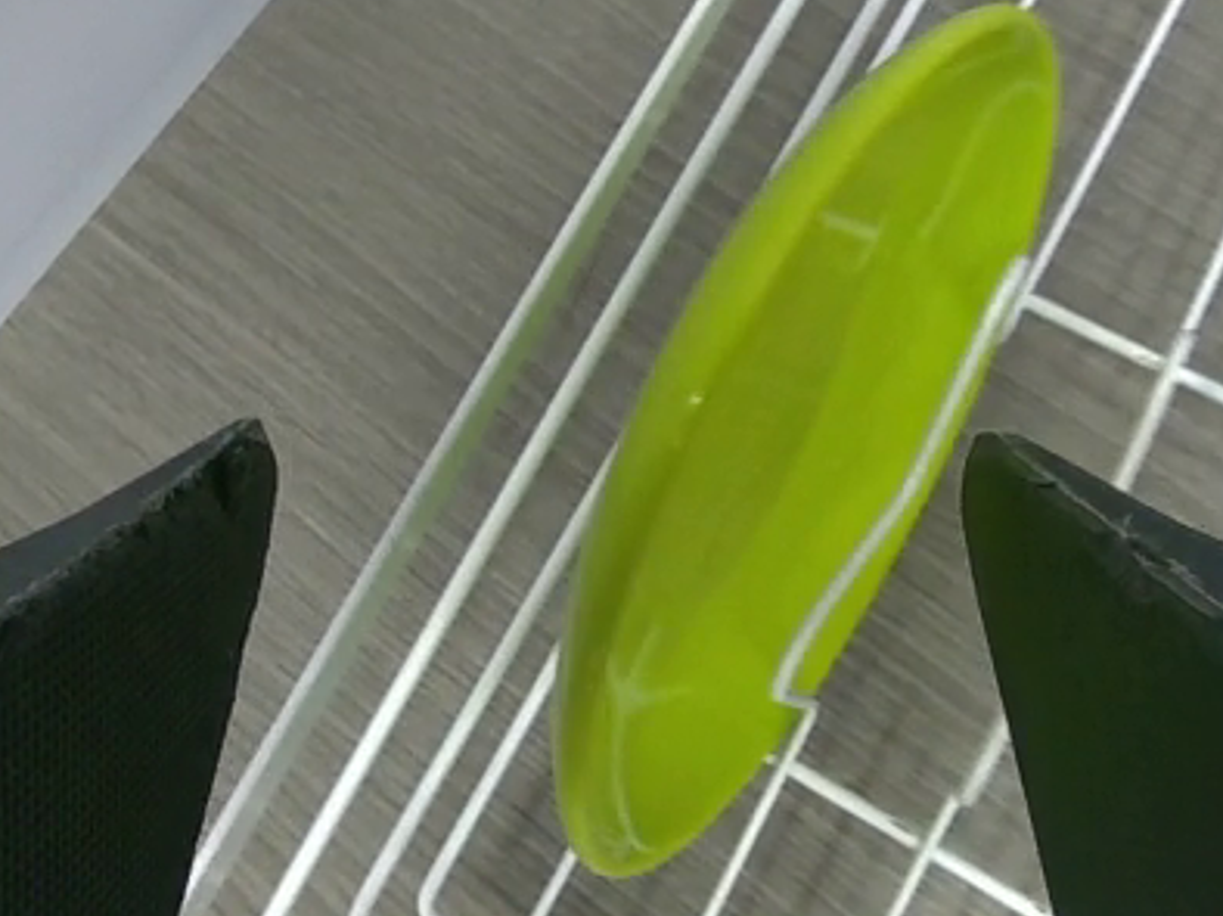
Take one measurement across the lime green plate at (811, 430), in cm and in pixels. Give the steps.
Actual size ≈ 12.9 cm
Edge pixels: (580, 855), (1005, 5)
Size in the image = √((1005 − 580)² + (855 − 5)²) = 950 px
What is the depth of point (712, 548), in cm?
17.9
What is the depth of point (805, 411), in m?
0.192
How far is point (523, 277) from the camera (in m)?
0.290
